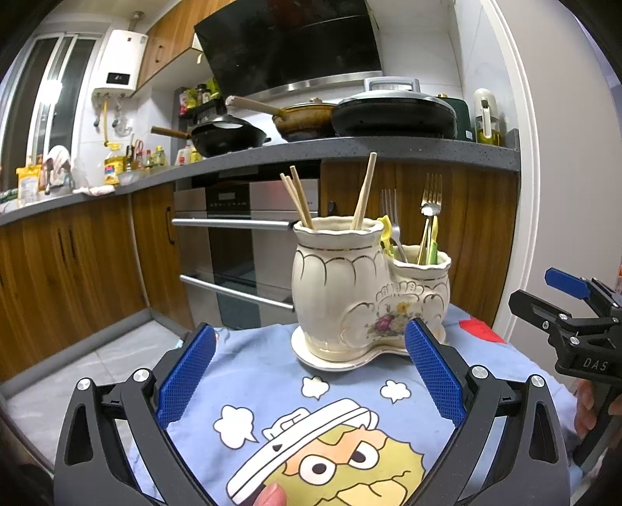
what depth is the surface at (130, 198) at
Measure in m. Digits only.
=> 0.942
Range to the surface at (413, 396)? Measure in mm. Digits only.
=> 191
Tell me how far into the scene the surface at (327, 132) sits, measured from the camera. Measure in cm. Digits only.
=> 70.7
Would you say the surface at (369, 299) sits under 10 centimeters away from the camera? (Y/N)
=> N
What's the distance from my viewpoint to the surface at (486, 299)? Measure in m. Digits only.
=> 0.414
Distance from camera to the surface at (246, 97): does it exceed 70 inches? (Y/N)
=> N
